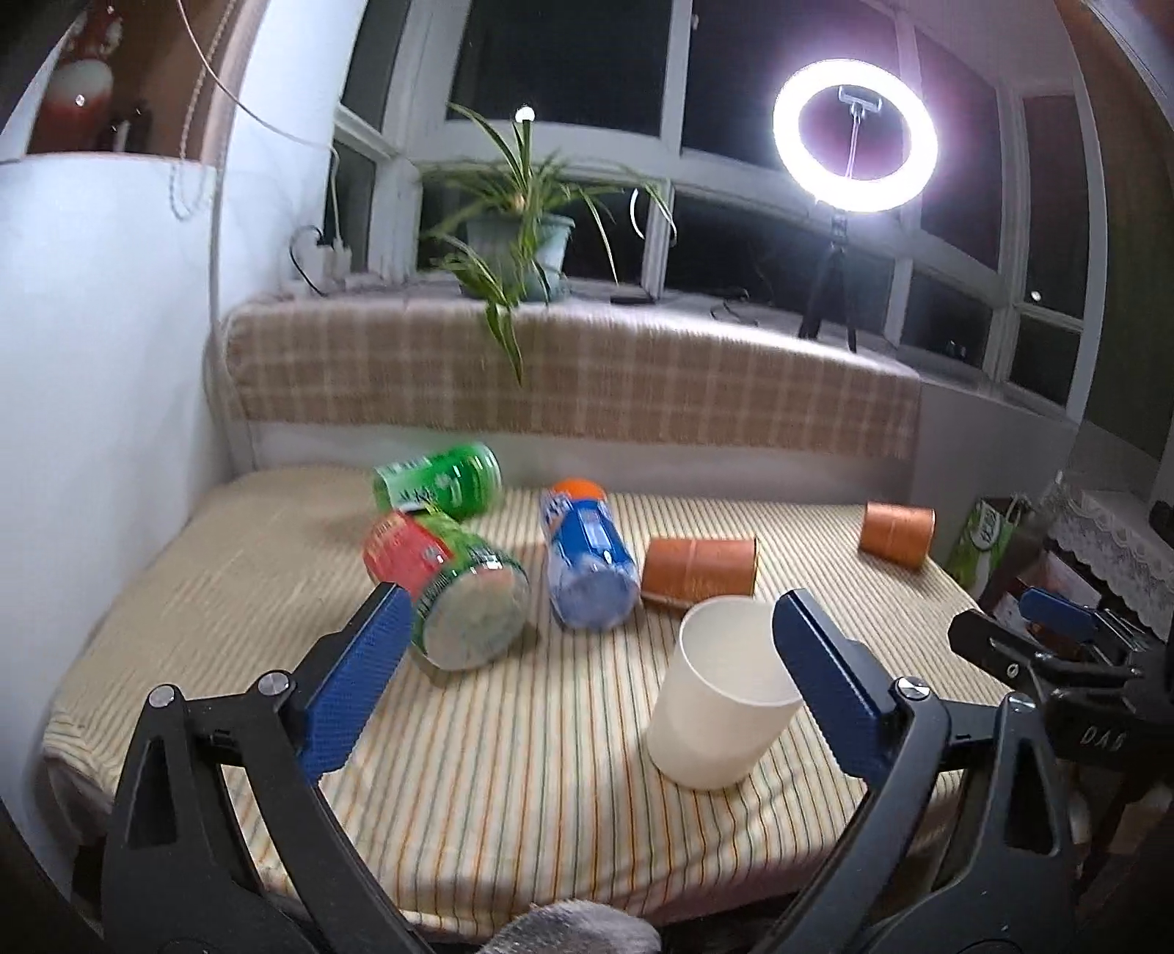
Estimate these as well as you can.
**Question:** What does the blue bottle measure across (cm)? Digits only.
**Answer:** 5.9

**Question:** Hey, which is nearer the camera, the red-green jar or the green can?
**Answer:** red-green jar

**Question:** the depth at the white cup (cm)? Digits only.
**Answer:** 16.6

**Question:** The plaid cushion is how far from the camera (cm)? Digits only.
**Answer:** 48.2

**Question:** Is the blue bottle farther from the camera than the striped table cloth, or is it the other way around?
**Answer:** blue bottle

